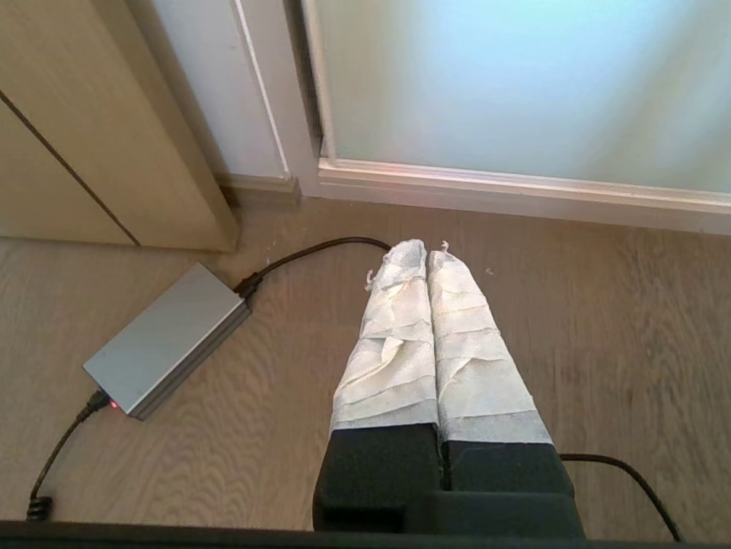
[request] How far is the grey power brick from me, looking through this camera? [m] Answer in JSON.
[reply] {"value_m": 0.710}
